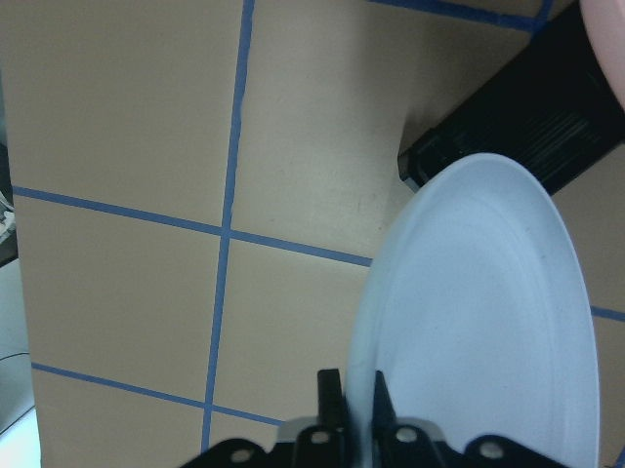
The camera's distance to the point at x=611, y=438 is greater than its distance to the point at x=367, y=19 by 12cm.
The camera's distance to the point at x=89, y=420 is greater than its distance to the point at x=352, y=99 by 19cm.
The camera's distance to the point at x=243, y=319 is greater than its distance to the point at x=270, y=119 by 9cm.
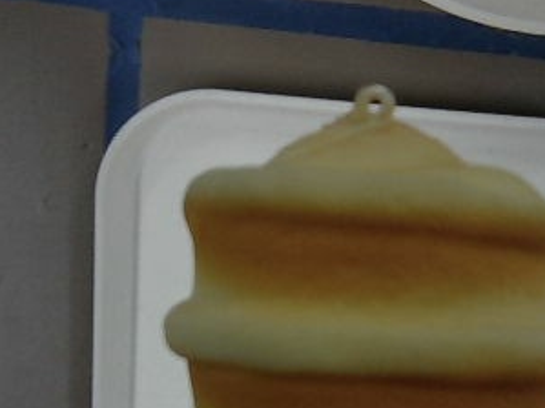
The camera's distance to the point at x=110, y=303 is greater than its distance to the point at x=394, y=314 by 17cm.
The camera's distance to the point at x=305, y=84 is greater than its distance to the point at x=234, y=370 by 15cm.
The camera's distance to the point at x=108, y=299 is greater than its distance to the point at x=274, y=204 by 16cm.
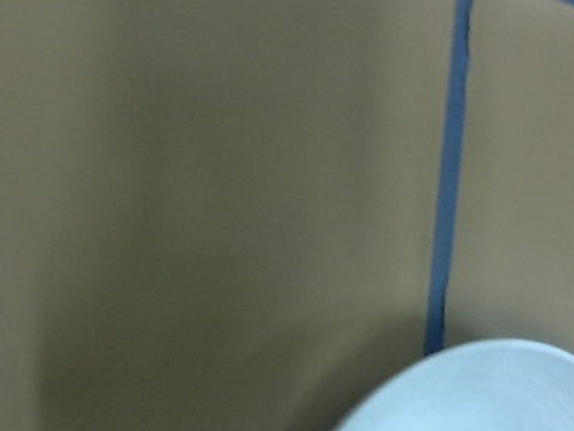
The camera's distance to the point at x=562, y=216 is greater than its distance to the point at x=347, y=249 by 5cm.
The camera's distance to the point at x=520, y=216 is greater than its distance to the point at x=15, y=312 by 9cm.
